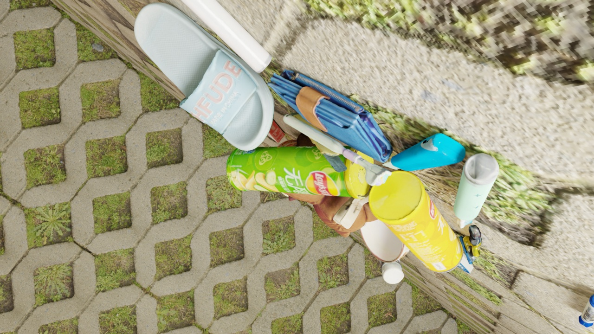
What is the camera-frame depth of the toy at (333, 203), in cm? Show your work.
Edges: (279, 144), (356, 230)
Physical size parallel to the image plane ~ 19.7 cm
Size in pixels = sqrt((356 - 279)**2 + (230 - 144)**2) = 115 px
Focal length ~ 430 px
Depth = focal length * physical size / size in pixels = 430 * 19.7 / 115 = 73.7 cm
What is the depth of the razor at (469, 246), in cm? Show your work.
Edges: (469, 225), (479, 256)
Physical size parallel to the image plane ~ 4.3 cm
Size in pixels = sqrt((479 - 469)**2 + (256 - 225)**2) = 33 px
Depth = focal length * physical size / size in pixels = 430 * 4.3 / 33 = 56.0 cm
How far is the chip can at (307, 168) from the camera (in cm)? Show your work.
Edges: (226, 165), (365, 174)
Physical size parallel to the image plane ~ 19.8 cm
Size in pixels = sqrt((365 - 226)**2 + (174 - 165)**2) = 139 px
Depth = focal length * physical size / size in pixels = 430 * 19.8 / 139 = 61.3 cm
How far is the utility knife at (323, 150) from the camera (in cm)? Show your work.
Edges: (293, 113), (344, 170)
Physical size parallel to the image plane ~ 10.1 cm
Size in pixels = sqrt((344 - 293)**2 + (170 - 113)**2) = 76 px
Depth = focal length * physical size / size in pixels = 430 * 10.1 / 76 = 57.1 cm
